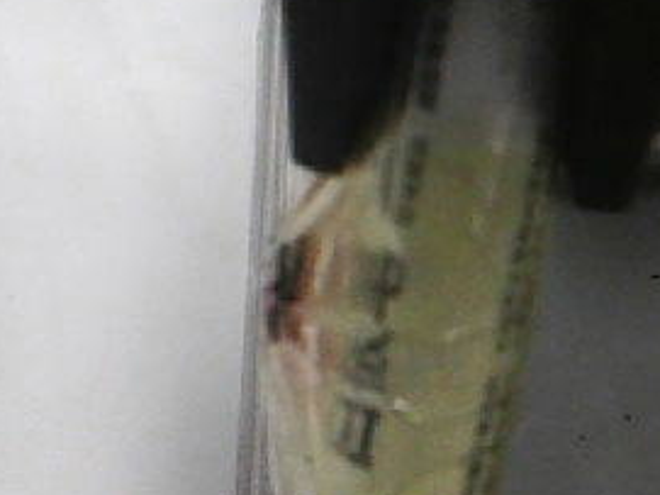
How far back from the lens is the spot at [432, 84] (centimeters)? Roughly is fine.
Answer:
9 cm
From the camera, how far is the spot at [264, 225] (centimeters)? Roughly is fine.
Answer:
29 cm
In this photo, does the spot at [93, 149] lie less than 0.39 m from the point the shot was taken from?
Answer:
Yes
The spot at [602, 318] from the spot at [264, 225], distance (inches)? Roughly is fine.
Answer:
35 in
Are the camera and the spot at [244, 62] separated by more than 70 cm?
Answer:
No
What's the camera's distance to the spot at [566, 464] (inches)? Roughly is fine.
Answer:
43 in
